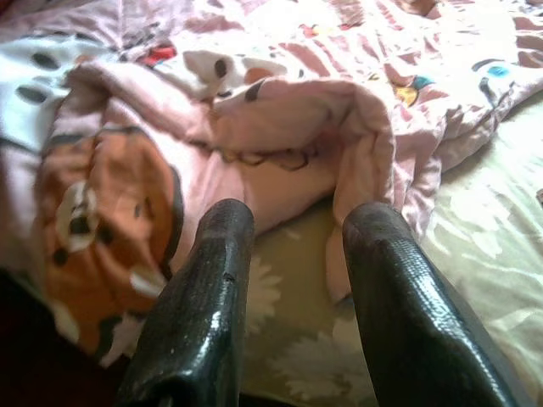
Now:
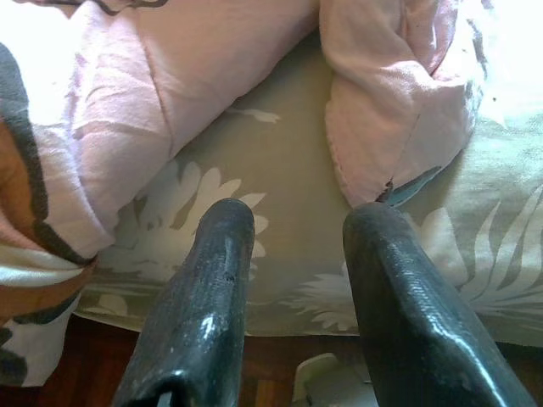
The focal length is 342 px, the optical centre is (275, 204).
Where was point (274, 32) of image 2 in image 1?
[309, 194]
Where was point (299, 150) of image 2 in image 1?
[308, 258]
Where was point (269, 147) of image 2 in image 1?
[291, 252]
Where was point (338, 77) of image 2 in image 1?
[337, 226]
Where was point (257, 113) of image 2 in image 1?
[289, 231]
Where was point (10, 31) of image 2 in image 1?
[179, 161]
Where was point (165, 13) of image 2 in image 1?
[256, 171]
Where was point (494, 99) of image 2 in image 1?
hidden
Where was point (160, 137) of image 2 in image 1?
hidden
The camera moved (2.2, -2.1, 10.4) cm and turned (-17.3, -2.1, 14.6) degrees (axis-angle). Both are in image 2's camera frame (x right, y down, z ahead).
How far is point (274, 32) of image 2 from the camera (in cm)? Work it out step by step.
In image 1: (309, 194)
Lens distortion: small
Without the rotation = (309, 194) rotated by (17.3, 2.1, -14.6) degrees = (307, 77)
Disparity in y = 77 - 32 = 45 px
Pixels from centre = 77 - 204 = -127 px
Depth = (focal length * move down - pixels from centre * move ahead) / disparity = (342 * (-2.1) - (-127) * 10.4) / 45 = (-718.2 - (-1320.8)) / 45 = 602.6 / 45 = 13.4 cm
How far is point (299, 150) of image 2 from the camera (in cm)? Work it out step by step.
In image 1: (308, 258)
Lens distortion: small
Without the rotation = (308, 258) rotated by (17.3, 2.1, -14.6) degrees = (320, 143)
Disparity in x = 320 - 299 = 21 px
Pixels from centre = 320 - 275 = 45 px
Depth = (focal length * move right - pixels from centre * move ahead) / disparity = (342 * 2.2 - 45 * 10.4) / 21 = (752.4 - 468) / 21 = 284.4 / 21 = 13.5 cm
